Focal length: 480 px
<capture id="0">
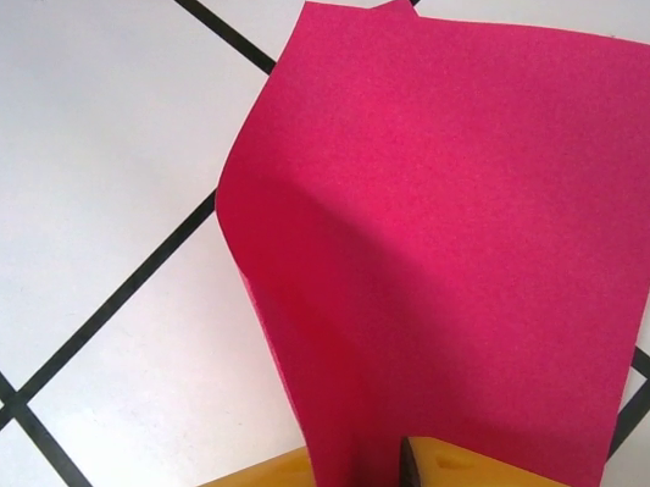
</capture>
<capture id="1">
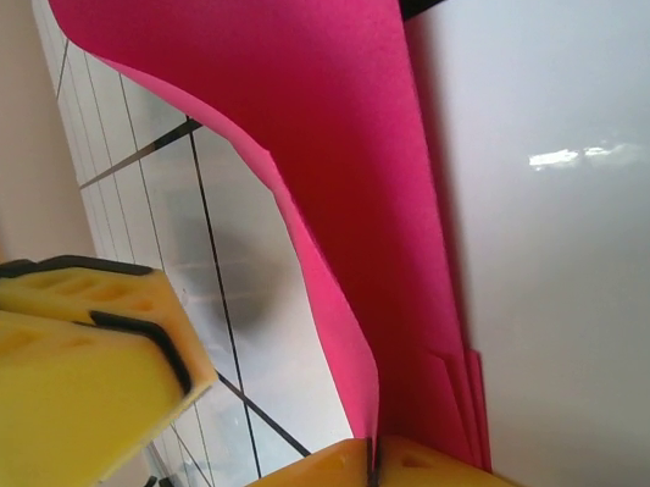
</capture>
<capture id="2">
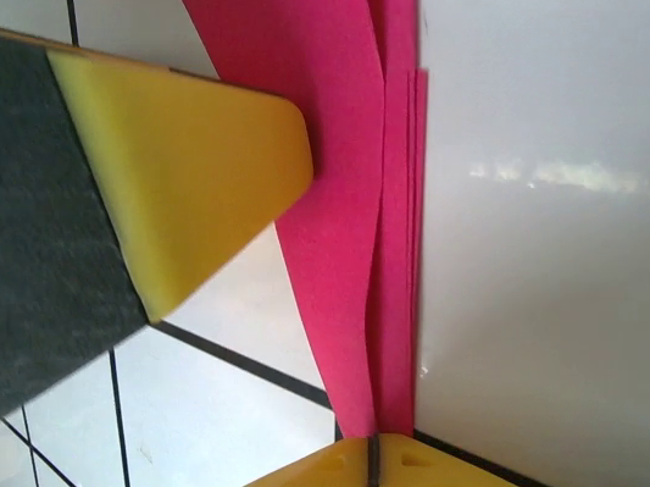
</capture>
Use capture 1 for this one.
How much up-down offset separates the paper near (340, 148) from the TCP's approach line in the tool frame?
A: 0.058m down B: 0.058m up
B
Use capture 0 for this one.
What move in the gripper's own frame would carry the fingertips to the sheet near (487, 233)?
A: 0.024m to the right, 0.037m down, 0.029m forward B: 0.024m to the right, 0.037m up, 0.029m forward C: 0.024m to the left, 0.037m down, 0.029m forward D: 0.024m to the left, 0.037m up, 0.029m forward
B
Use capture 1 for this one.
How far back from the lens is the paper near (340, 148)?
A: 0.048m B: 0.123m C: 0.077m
C
